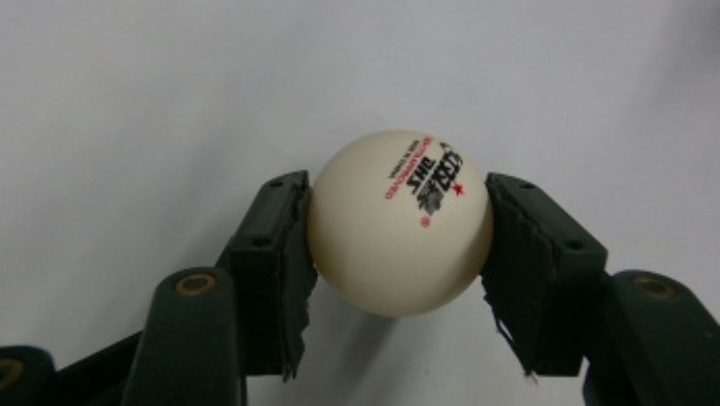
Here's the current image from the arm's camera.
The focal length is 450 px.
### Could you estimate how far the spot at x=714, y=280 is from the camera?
5.7 in

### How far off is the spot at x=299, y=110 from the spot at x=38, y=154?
3.0 in

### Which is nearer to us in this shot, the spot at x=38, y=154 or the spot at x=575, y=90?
the spot at x=38, y=154

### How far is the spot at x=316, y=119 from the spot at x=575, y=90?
3.6 in

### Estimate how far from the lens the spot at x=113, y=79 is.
5.4 in

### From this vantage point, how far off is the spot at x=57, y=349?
4.6 in

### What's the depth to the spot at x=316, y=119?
5.6 in

